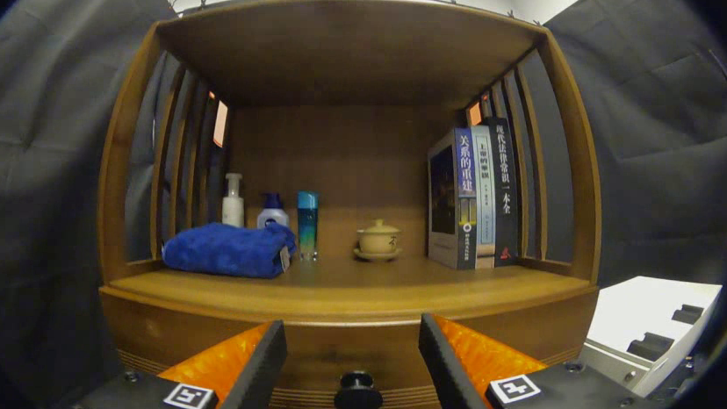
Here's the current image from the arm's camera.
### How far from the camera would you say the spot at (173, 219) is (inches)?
16.0 in

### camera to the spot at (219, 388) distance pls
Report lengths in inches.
2.9 in

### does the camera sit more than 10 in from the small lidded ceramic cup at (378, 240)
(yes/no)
yes

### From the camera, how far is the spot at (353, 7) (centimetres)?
32.7 cm

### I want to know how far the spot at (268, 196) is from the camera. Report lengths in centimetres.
62.4 cm

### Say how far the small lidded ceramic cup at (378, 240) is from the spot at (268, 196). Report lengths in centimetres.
27.1 cm

